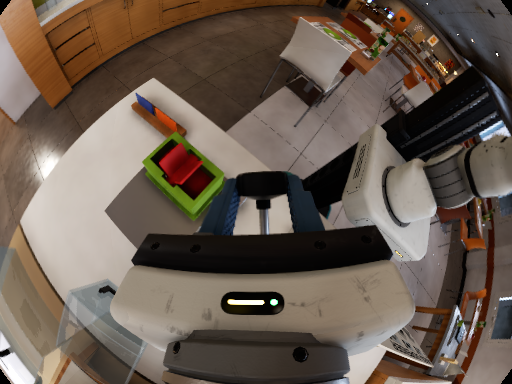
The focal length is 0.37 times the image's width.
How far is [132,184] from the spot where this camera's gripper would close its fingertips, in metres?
0.19

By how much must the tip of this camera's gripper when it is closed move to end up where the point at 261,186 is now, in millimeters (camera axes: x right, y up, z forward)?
(-2, -1, -27)

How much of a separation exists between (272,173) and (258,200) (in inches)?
1.09

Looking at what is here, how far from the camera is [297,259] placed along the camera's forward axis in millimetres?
64

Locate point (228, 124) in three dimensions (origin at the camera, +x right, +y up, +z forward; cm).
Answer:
(-21.2, 52.1, 137.4)

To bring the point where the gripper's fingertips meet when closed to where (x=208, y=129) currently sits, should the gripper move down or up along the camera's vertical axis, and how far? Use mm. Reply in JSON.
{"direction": "up", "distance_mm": 148}

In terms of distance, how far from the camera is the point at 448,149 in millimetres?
220

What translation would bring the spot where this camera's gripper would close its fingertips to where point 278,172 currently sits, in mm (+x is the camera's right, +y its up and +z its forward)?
(11, 10, -22)

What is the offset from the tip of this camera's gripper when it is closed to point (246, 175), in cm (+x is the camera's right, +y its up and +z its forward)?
(-1.3, 0.8, -2.3)

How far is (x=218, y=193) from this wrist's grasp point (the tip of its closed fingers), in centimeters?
10.6

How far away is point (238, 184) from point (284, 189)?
0.04 m

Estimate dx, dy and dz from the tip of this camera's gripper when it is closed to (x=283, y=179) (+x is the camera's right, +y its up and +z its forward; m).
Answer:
(0.015, 0.005, -0.021)

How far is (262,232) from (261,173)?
52 mm

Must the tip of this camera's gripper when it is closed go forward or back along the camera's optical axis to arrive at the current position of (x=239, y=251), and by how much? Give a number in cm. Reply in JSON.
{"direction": "back", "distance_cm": 9.4}

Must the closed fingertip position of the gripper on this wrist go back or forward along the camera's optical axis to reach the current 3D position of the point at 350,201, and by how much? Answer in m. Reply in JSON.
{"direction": "forward", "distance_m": 0.236}

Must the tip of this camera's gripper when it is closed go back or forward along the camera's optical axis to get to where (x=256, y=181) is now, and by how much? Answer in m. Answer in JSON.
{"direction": "back", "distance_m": 0.025}

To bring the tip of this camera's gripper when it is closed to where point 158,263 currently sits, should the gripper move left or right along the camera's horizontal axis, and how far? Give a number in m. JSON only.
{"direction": "left", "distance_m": 0.046}

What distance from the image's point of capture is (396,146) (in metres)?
0.44

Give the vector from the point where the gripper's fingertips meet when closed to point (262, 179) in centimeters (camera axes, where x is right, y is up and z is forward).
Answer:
(-0.1, 0.4, -2.7)

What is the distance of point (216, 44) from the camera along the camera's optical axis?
164.4 cm
